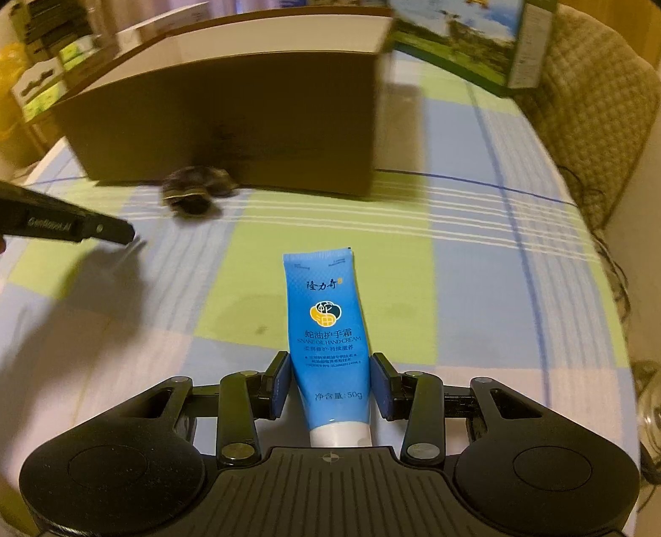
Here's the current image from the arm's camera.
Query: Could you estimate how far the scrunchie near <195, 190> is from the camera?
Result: ~8.8 inches
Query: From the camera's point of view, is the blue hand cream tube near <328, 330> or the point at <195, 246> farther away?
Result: the point at <195, 246>
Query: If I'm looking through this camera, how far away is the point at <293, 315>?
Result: ~6.0 inches
